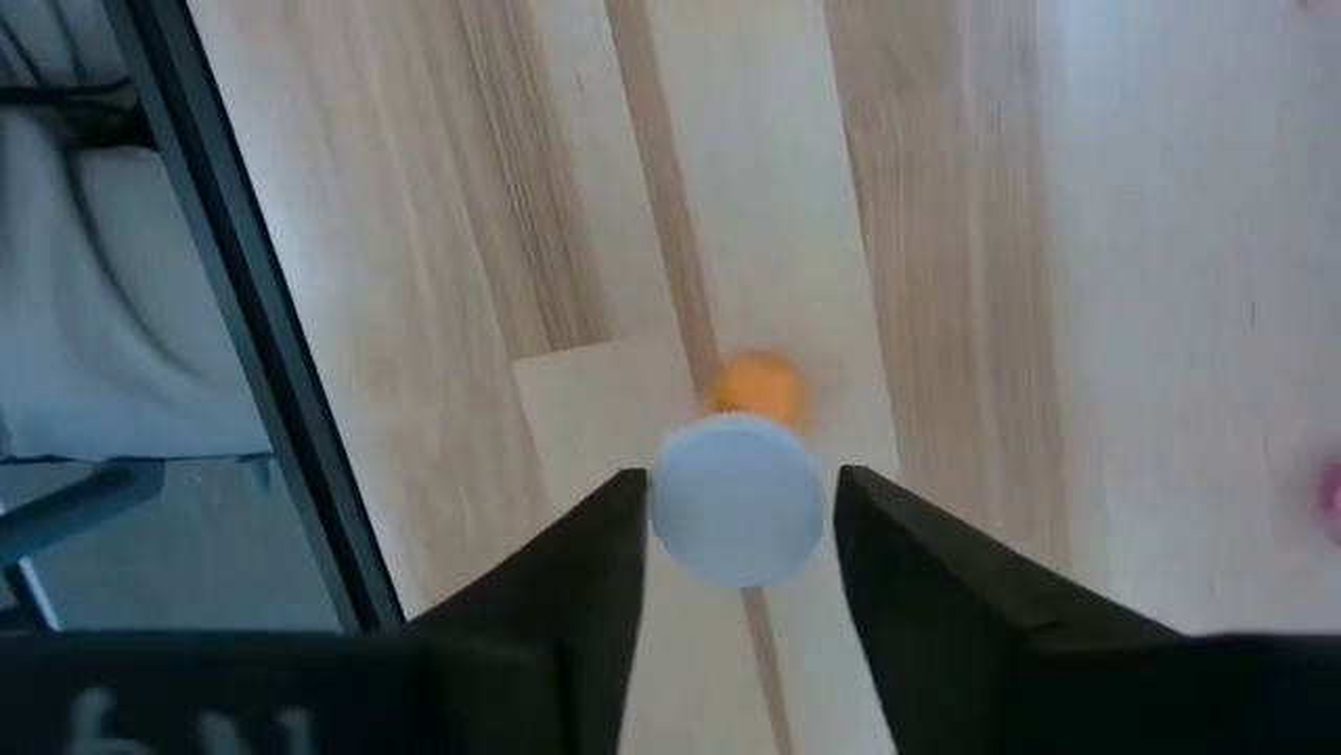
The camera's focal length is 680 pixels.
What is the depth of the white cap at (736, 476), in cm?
11.1
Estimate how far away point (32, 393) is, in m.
0.422
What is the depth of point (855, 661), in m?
0.176
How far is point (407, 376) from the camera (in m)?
0.173
